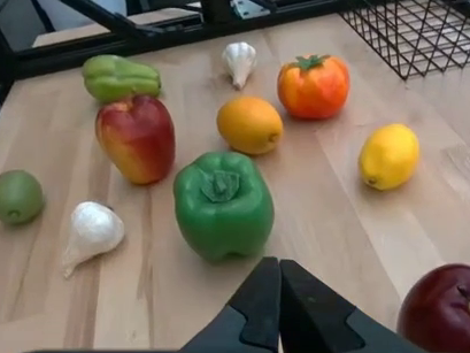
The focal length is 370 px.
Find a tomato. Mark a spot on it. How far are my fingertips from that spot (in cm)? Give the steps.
Where the fingertips would meet: at (283, 272), depth ≈ 10.9 cm
Tomato: at (315, 76), depth ≈ 39.8 cm
Forward = object depth − fingertip depth = 39.8 − 10.9 = 28.9 cm
Right of the fingertips ≈ 6.3 cm
Down from the fingertips ≈ -16.0 cm
Total distance = √(forward² + right² + down²) = √(28.9² + 6.3² + (-16.0)²) = 33.6 cm
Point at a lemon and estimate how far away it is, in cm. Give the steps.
Location: (388, 154)
Opposite edges: (388, 125), (388, 189)
Size in the image = 189 − 125 = 64 px
Actual size ≈ 5.9 cm
Distance from the camera = focal length × actual size / size in the image = 370 × 5.9 / 64 = 34.1 cm
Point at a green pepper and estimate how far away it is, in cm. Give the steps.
Location: (225, 213)
Opposite edges: (215, 152), (231, 254)
Size in the image = √((231 − 215)² + (254 − 152)²) = 103 px
Actual size ≈ 8.1 cm
Distance from the camera = focal length × actual size / size in the image = 370 × 8.1 / 103 = 29.1 cm
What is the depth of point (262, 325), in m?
0.066
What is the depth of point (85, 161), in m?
0.440
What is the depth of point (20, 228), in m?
0.379
